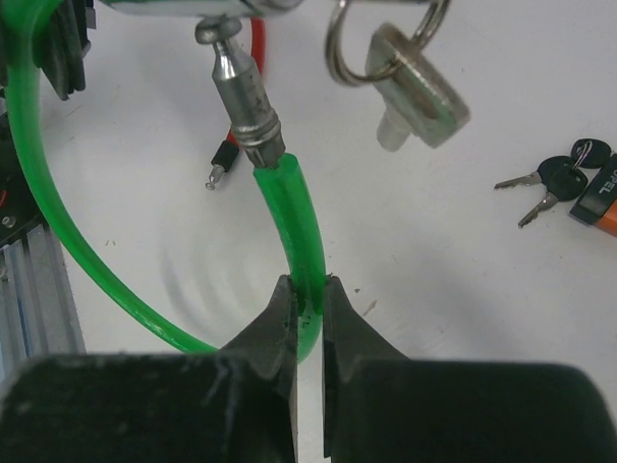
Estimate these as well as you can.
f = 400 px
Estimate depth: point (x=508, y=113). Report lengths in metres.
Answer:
Approx. 0.308 metres.
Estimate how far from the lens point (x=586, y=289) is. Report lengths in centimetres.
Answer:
Approx. 24.7 centimetres.
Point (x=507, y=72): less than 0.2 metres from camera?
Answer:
No.
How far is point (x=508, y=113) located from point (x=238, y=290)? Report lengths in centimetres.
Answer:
Approx. 25.8 centimetres.
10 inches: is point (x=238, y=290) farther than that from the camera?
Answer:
Yes.
